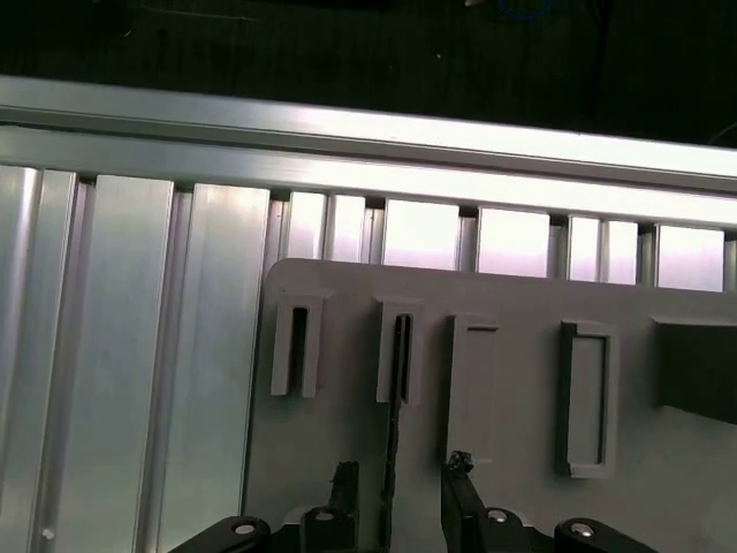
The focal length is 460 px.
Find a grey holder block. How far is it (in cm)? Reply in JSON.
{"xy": [590, 345], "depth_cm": 17.6}
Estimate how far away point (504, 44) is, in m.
1.039
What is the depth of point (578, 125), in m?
1.040
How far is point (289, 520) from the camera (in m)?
0.118
